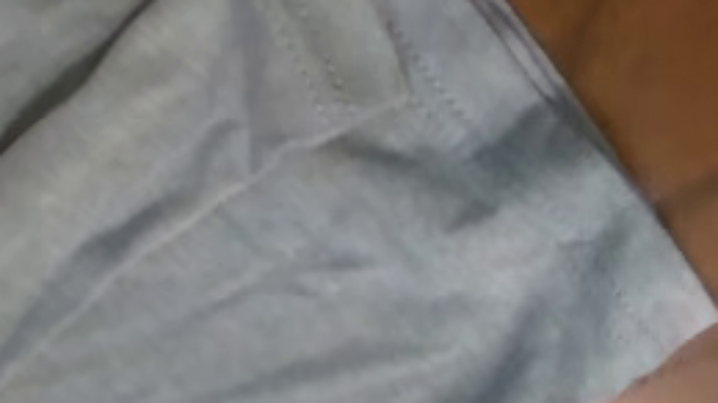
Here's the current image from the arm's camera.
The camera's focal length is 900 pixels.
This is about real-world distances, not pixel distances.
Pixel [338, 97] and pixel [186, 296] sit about 2.3in from each other.
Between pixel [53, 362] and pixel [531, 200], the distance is 4.8in.
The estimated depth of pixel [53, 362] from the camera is 8.5in.
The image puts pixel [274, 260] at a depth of 8.3in.
